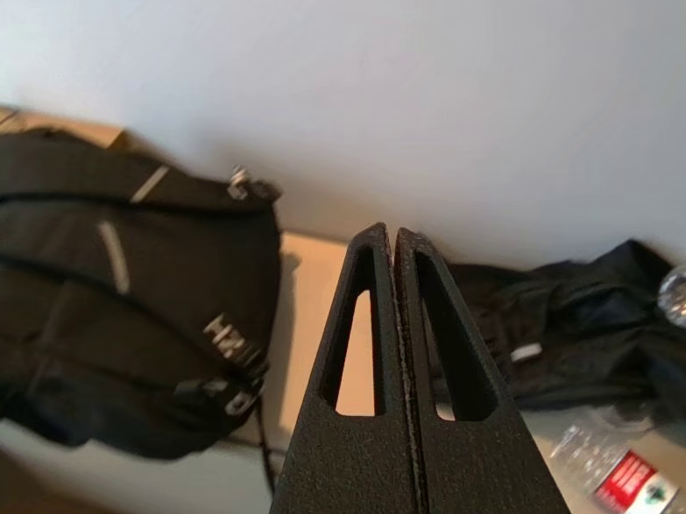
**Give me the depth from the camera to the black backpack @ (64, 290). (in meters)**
0.515

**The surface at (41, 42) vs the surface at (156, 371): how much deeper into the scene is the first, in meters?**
0.225

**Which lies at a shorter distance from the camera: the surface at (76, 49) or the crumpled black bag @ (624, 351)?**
crumpled black bag @ (624, 351)

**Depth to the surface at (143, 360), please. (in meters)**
0.514

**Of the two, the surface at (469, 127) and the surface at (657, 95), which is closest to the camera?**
surface at (657, 95)

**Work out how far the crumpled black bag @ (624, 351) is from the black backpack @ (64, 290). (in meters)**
0.556

